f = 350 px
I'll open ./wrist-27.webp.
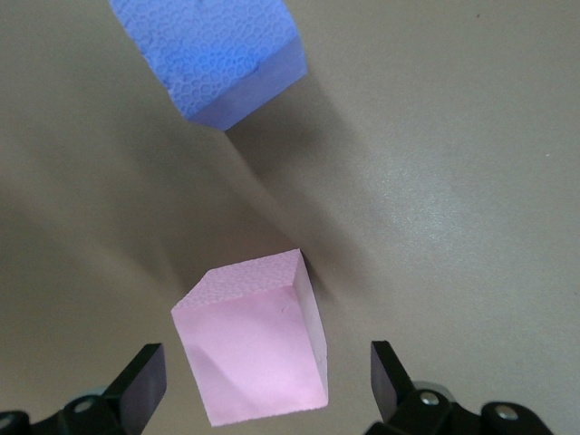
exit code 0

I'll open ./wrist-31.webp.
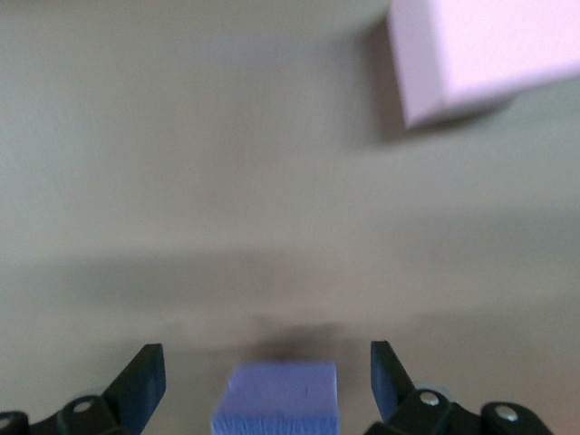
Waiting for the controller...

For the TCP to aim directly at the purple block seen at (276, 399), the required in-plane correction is 0.1 in to the right and 0.9 in down.
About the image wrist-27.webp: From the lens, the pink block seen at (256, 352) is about 6.1 in away.
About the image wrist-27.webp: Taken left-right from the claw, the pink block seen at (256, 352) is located 0.2 in to the left.
